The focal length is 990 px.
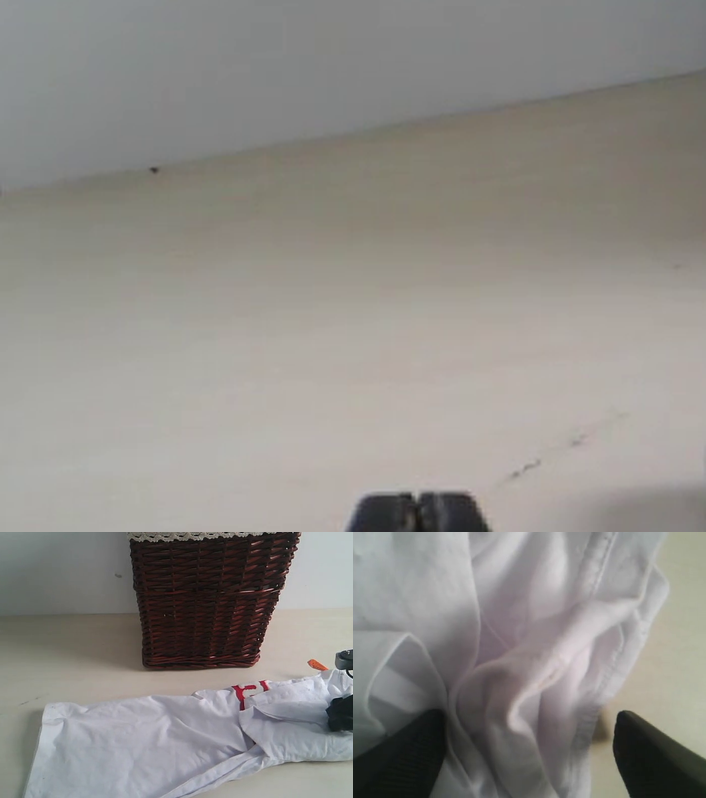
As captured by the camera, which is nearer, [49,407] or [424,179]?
[49,407]

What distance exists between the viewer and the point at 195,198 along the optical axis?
641mm

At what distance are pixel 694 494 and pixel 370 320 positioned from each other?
18.6 centimetres

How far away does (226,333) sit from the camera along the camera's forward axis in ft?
1.63

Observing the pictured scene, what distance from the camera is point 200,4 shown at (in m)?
0.64

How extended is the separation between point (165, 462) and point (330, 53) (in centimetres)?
33.0

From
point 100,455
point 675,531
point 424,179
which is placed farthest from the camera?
point 424,179

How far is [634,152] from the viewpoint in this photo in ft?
1.88

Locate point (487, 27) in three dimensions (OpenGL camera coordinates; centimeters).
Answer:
(8.6, 15.3, -64.1)

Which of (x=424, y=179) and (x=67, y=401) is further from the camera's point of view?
(x=424, y=179)

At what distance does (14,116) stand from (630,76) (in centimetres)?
41.3

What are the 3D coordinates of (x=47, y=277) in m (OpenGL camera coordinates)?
(-0.176, -0.007, -0.586)

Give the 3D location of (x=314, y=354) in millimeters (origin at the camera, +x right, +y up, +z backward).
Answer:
(-18, -42, -463)

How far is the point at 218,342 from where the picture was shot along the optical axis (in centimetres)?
48.9

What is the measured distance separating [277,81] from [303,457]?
0.33 meters

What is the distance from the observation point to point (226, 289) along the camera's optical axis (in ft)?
1.74

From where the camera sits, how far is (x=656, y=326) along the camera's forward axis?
1.396 ft

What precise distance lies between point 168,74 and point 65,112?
78mm

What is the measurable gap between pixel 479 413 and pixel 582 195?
188mm

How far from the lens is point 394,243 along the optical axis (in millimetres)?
539

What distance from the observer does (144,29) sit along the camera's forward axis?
25.76 inches

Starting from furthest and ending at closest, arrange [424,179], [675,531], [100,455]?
[424,179] → [100,455] → [675,531]

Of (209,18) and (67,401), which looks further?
(209,18)
